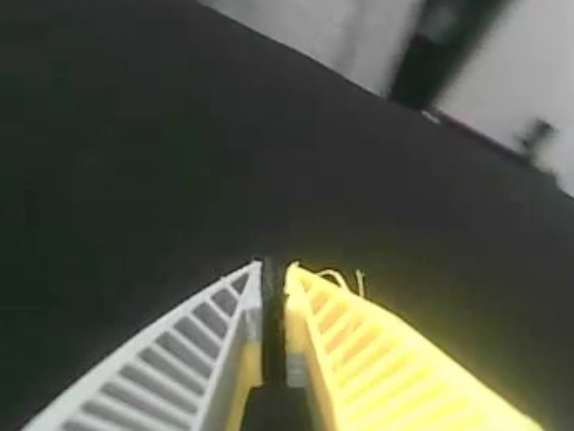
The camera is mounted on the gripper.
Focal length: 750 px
Input: How far are the spot at pixel (277, 135) and the spot at pixel (225, 205) from each other in inches? Reply in plain English.
Output: I'd say 2.6 inches.
Input: Depth-wise, how much farther is the spot at pixel (277, 135) than the spot at pixel (178, 385) in inches? Reply in plain English.
Output: About 11.4 inches.
Input: Tell me the distance from the camera to the spot at pixel (388, 113). Give it in inches. Reply in plain English.
Output: Depth: 17.8 inches.
Input: Depth reading at the spot at pixel (543, 302) in inches? Reply in plain English.
Output: The depth is 15.7 inches.
Input: Distance, the spot at pixel (25, 207) to the spot at pixel (544, 215) in inches? Reply in plain English.
Output: Roughly 11.7 inches.
